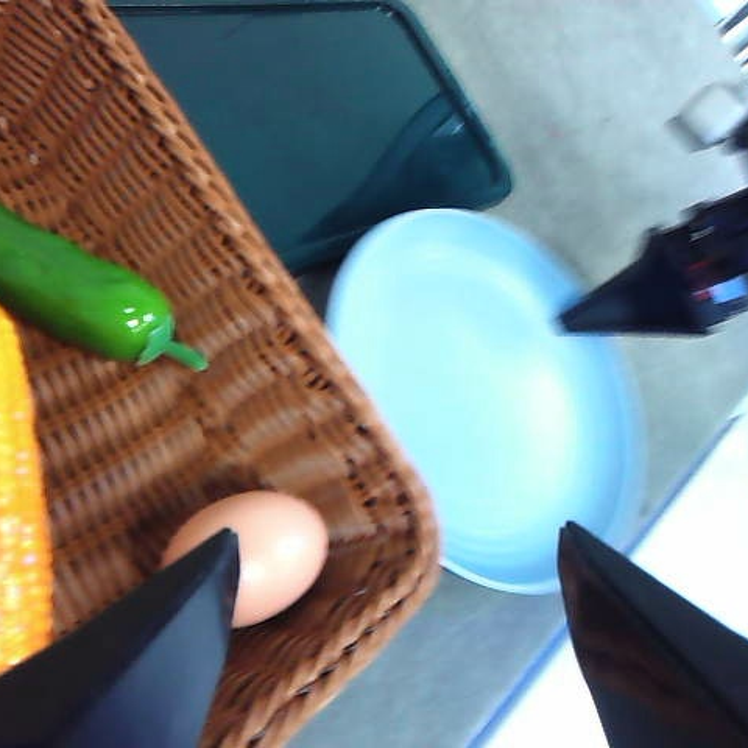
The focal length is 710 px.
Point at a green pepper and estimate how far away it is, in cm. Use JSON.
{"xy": [45, 279], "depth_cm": 24.2}
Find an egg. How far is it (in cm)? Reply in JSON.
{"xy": [267, 547], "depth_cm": 23.7}
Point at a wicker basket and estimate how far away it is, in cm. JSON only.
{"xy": [282, 376], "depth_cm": 27.0}
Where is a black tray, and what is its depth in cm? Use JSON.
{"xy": [310, 109], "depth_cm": 39.9}
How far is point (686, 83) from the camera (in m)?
0.743
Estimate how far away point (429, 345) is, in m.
0.386
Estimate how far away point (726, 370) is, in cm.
55.7
